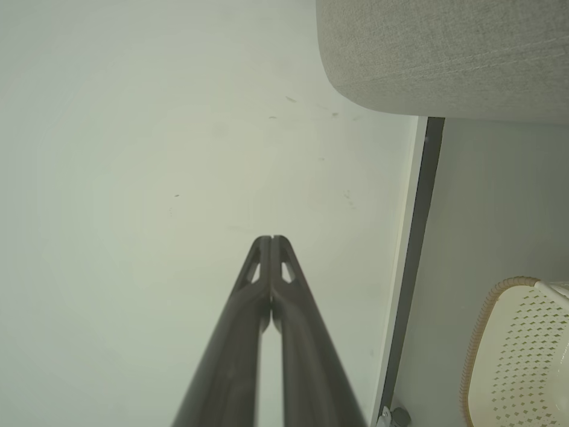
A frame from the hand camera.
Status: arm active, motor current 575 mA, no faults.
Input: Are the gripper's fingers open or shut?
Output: The gripper's fingers are shut, with their tips together.
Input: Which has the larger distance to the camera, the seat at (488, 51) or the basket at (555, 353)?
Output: It's the basket.
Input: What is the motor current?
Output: The motor current is 575 mA.
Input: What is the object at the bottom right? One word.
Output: Basket
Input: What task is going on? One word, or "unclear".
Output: Unclear
